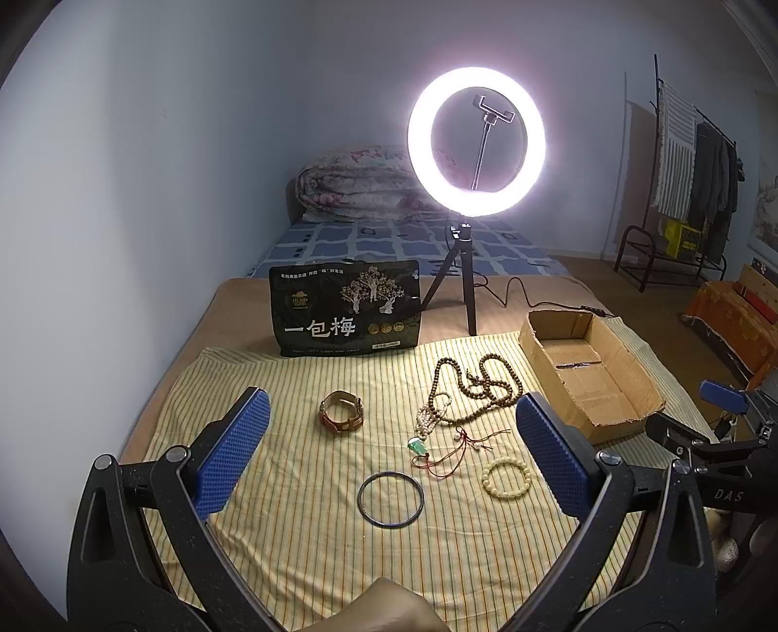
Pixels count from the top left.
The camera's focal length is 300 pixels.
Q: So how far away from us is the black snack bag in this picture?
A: 46 cm
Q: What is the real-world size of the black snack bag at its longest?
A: 23 cm
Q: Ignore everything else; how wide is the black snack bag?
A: 15 cm
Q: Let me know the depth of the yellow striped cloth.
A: 25 cm
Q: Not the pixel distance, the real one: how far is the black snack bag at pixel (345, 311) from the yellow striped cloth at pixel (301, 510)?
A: 29 cm
